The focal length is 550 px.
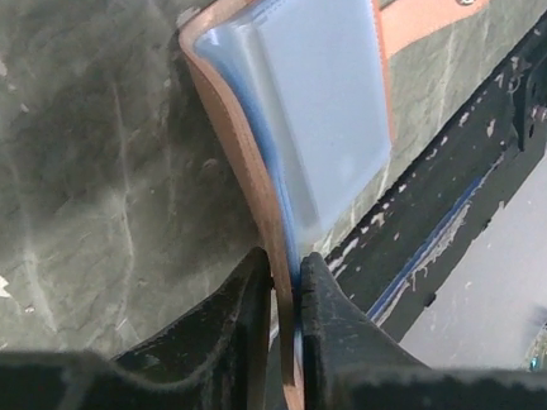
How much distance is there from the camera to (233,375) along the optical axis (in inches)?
2.91

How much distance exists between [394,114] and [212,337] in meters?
0.185

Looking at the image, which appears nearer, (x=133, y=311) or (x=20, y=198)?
(x=20, y=198)

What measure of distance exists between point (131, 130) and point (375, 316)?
0.195 meters

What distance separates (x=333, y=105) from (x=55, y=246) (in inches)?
3.94

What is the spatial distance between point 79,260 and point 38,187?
27 millimetres

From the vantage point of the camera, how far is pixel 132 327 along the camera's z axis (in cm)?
18.7

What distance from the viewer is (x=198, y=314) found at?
0.099m

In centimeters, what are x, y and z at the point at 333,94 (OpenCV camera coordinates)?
(2.1, -3.9, 18.9)

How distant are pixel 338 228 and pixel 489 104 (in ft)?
0.455

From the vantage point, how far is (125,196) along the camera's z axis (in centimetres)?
16.4

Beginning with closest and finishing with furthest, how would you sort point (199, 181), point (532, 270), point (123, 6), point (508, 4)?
point (123, 6), point (199, 181), point (508, 4), point (532, 270)

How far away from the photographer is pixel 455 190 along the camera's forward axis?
1.073 ft

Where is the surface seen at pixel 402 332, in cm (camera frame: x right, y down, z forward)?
(8.1, 8.0, 34.2)

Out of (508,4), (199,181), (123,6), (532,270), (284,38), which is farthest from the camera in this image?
(532,270)

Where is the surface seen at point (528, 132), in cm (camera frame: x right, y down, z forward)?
(17.4, -4.9, 35.9)

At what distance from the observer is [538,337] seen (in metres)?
0.707

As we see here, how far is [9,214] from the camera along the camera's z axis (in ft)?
0.465

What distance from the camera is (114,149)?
0.510 ft

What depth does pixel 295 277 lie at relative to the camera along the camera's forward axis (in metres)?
0.125

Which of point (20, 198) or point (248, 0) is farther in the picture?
point (248, 0)

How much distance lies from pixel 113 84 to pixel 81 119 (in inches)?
0.49

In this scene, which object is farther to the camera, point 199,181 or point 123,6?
point 199,181
